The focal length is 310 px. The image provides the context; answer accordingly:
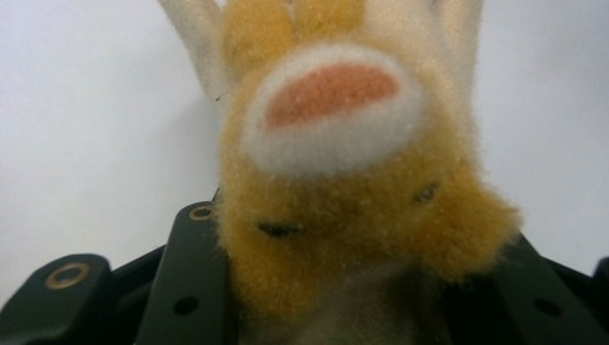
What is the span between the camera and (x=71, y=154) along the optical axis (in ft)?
0.504

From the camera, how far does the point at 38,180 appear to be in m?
0.150

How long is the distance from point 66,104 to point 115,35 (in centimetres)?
4.6

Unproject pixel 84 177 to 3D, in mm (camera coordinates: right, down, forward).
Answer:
(-108, 2, 151)

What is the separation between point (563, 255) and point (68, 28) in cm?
28.3

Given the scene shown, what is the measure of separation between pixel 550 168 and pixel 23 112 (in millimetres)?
270

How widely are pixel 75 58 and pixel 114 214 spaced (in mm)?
91

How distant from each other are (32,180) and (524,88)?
0.257 meters

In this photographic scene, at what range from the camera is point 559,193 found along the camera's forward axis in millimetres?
154

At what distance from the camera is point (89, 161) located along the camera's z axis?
0.153m

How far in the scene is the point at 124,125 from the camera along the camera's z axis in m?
0.158

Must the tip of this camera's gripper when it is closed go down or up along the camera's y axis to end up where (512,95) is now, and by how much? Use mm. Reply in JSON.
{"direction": "up", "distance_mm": 43}

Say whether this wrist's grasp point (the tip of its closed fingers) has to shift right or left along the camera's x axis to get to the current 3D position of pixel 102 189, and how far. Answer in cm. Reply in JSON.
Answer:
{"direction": "left", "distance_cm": 10.8}

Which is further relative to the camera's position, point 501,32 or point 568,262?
point 501,32

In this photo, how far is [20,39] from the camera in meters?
0.170

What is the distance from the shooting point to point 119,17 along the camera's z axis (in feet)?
0.574

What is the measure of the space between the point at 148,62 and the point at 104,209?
0.081 m

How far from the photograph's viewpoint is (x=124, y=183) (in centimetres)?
15.1

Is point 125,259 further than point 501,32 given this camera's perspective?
No

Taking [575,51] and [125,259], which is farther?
[575,51]

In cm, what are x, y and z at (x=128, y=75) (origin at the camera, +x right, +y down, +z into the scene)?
(-9.4, -5.2, 16.6)

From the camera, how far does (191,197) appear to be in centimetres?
15.0

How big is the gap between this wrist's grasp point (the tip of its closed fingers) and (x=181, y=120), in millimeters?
92

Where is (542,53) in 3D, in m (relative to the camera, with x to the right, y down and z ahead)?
(0.133, -0.067, 0.174)

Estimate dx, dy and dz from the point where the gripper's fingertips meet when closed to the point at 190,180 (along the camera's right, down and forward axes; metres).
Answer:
(-0.066, 0.002, 0.041)
